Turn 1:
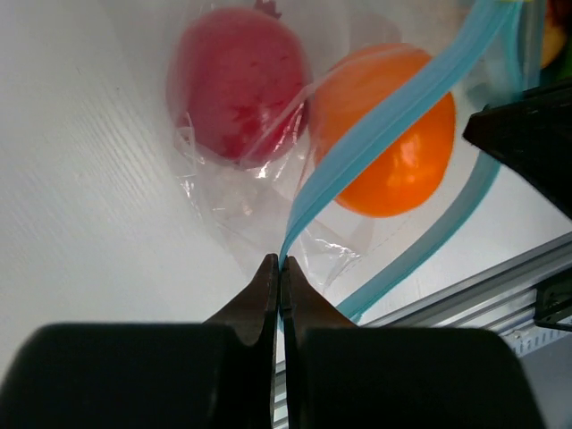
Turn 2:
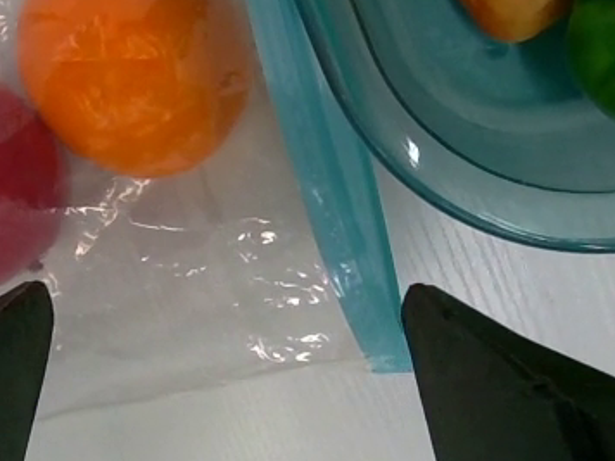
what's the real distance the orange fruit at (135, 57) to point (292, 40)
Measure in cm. 5.6 centimeters
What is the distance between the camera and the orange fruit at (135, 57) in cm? 20.6 centimeters
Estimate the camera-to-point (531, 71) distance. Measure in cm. 25.4 centimeters
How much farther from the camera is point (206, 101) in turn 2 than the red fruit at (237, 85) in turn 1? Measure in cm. 4.9 centimeters
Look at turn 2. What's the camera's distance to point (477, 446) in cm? 11.3 centimeters
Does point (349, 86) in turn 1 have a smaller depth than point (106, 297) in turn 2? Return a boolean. true
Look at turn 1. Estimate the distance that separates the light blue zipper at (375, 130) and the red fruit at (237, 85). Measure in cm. 8.0 centimeters
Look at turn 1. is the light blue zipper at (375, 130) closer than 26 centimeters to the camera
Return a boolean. true
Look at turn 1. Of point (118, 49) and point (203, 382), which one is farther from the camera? point (118, 49)
